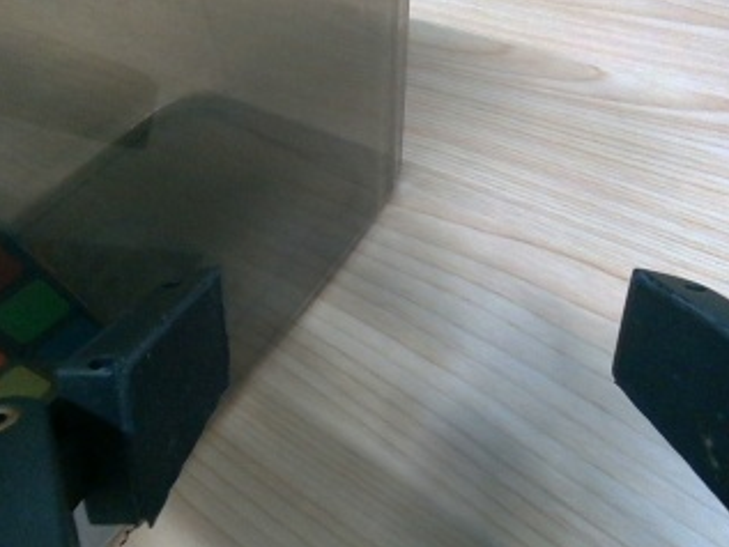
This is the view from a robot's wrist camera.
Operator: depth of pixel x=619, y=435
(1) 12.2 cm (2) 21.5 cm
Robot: (1) 12.2 cm
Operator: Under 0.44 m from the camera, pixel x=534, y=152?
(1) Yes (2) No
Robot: (1) Yes
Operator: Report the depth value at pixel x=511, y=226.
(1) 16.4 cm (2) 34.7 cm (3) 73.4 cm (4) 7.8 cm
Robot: (1) 16.4 cm
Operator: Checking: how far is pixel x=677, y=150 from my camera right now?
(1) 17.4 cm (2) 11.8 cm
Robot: (1) 17.4 cm
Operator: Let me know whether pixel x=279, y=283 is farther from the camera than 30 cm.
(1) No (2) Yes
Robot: (1) No
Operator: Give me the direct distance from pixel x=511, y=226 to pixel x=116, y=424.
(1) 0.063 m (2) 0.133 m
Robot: (2) 0.133 m
